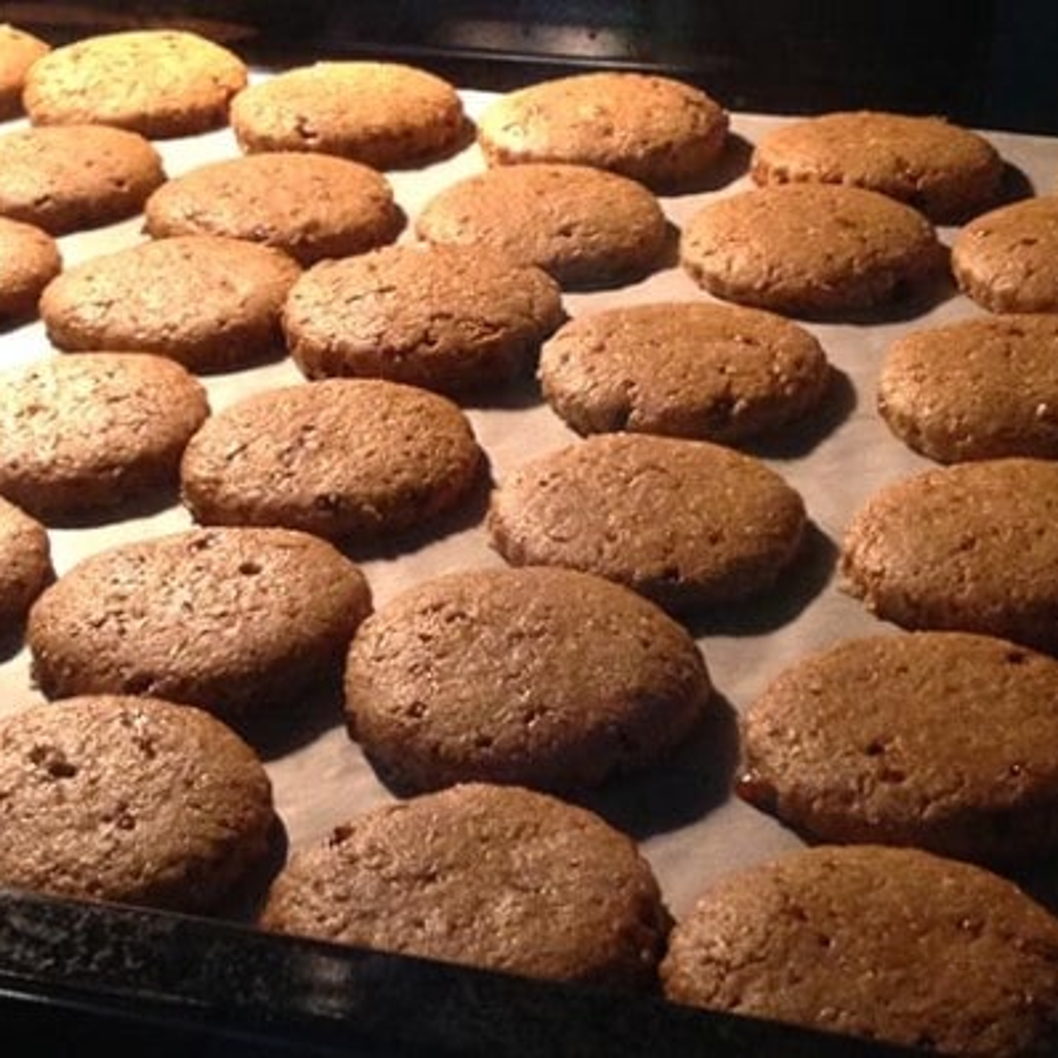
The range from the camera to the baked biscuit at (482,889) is 39.2 centimeters.
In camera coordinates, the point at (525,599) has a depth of 45.4 centimeters.
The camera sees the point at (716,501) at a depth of 47.9 centimeters.
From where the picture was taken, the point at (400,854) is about 39.9 centimeters away.
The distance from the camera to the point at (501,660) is 43.8 centimeters.
